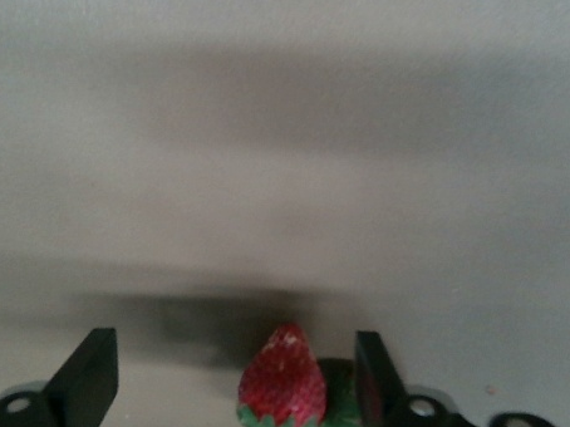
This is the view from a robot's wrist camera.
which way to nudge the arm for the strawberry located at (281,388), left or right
Right.
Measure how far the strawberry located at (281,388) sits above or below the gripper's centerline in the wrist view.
11 mm down.
